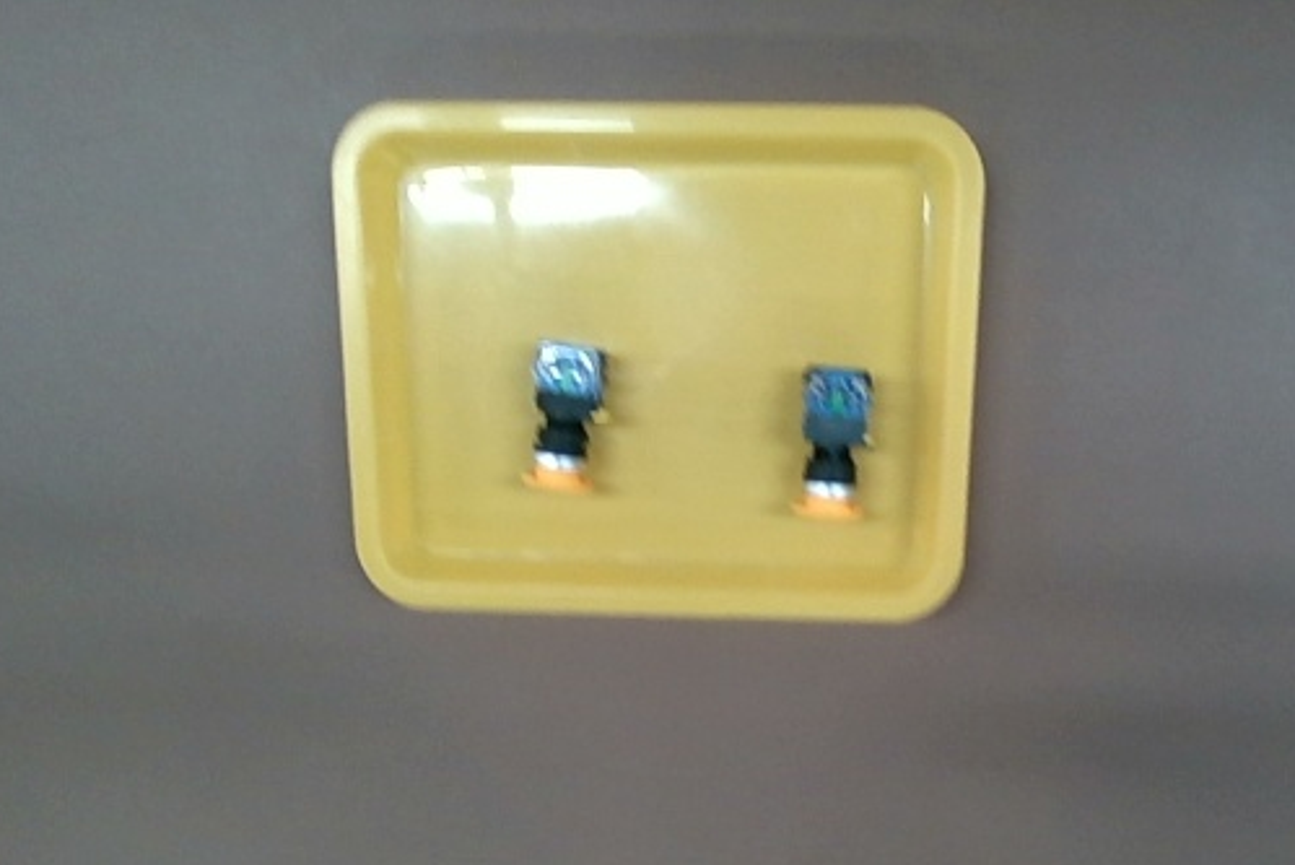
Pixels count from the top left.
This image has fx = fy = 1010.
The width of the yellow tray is 33.2cm.
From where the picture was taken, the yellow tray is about 54.1cm away.
